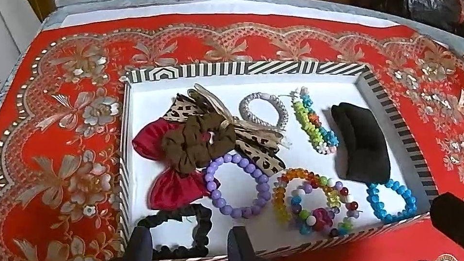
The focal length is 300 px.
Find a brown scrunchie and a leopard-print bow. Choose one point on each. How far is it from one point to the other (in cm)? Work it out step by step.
Brown scrunchie: pixel (186, 147), depth ~ 28.5 cm
Leopard-print bow: pixel (259, 143), depth ~ 30.2 cm
Gap in the image plane ~ 7.5 cm
Depth gap = 30.2 - 28.5 = 1.7 cm
Total distance = sqrt(gap in the image plane**2 + depth gap**2) = sqrt(7.5**2 + 1.7**2) = 7.7 cm
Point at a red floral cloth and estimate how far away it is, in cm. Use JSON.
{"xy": [38, 235], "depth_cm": 26.6}
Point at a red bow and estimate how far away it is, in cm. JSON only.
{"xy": [172, 191], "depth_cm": 27.5}
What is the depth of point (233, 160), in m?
0.306
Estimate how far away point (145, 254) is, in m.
0.109
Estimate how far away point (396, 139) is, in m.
0.309
